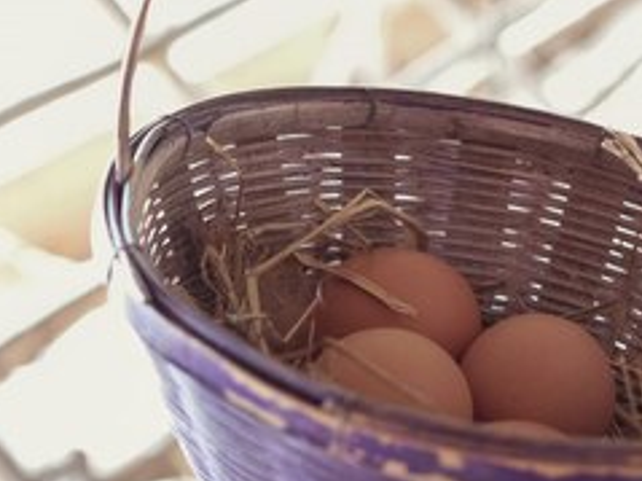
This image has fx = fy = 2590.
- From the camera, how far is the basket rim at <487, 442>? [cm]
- 70.1cm
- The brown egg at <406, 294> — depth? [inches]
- 35.6in
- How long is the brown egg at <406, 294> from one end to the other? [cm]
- 5.5cm
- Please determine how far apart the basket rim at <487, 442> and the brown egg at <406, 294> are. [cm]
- 20.9cm
